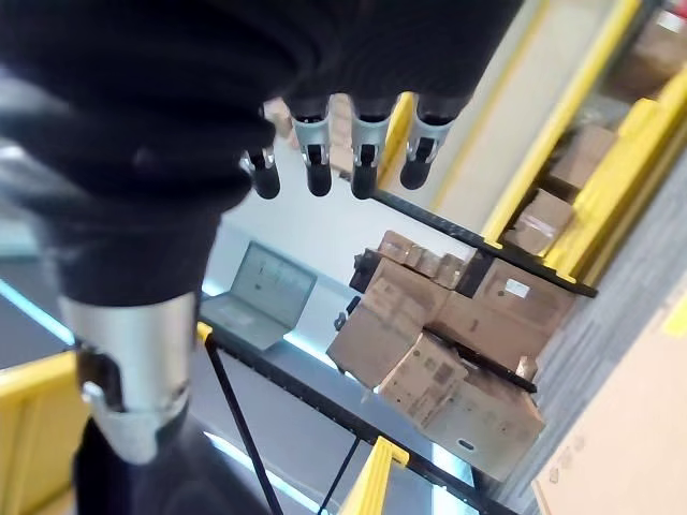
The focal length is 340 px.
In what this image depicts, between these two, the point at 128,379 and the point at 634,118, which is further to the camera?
the point at 634,118

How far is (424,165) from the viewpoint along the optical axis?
195 millimetres

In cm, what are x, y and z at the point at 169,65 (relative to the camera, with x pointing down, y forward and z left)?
(-3.3, 5.4, 2.6)

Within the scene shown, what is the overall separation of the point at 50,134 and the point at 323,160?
0.526 ft

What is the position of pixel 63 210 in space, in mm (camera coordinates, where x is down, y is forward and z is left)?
(-11, 61, 49)

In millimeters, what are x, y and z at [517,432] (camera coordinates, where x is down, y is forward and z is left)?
(582, 1230, -684)

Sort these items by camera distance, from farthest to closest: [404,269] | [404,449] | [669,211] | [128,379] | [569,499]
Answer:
[404,269]
[669,211]
[404,449]
[569,499]
[128,379]

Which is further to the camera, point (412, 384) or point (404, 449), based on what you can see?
point (412, 384)

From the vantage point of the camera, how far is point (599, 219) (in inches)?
52.47

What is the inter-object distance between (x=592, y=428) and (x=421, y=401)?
3.062 ft

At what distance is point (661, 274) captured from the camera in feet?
3.507

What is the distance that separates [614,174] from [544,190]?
0.243 meters

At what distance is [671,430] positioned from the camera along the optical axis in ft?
1.060

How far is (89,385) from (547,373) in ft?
5.377

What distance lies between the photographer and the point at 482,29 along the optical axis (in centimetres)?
7.8

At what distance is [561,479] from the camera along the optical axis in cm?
45.6

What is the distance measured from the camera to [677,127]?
4.250ft

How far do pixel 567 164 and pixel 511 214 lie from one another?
302mm

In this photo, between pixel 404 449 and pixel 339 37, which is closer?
pixel 339 37

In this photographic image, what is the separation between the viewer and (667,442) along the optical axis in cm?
32.0

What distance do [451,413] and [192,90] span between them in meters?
1.458

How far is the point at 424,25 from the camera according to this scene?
8.6 centimetres

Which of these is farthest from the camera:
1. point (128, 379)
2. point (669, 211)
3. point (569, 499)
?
point (669, 211)
